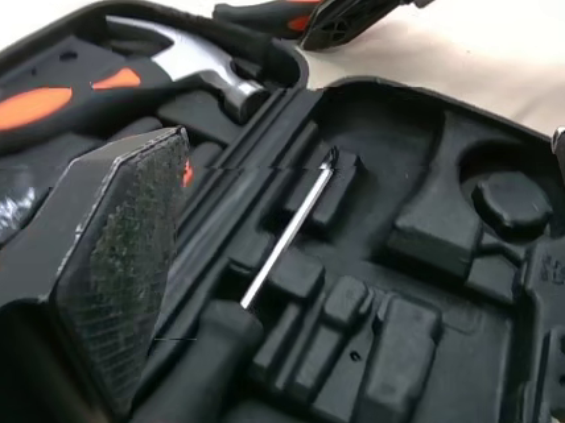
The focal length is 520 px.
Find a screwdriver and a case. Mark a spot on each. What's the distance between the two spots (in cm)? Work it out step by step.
Screwdriver: pixel (181, 411), depth: about 15.8 cm
Case: pixel (428, 309), depth: about 19.8 cm
Offset in the image plane: about 8.5 cm
Depth offset = 19.8 - 15.8 = 4.0 cm
Distance = sqrt(offset in the image plane^2 + depth offset^2) = sqrt(8.5^2 + 4.0^2) = 9.4 cm
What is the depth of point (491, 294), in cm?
21.5
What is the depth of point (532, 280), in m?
0.210
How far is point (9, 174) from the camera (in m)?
0.206
